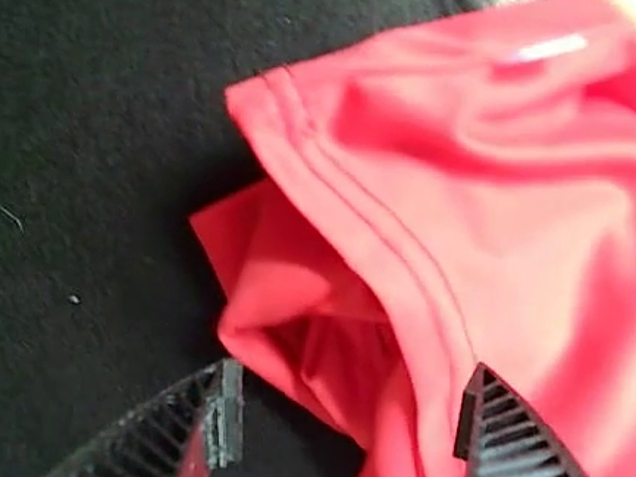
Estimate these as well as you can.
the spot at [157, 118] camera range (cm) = 20.8
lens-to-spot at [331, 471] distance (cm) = 20.7
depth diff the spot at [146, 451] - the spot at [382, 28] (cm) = -11.0
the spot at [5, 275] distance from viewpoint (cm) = 20.7
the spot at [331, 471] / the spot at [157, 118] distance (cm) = 12.3
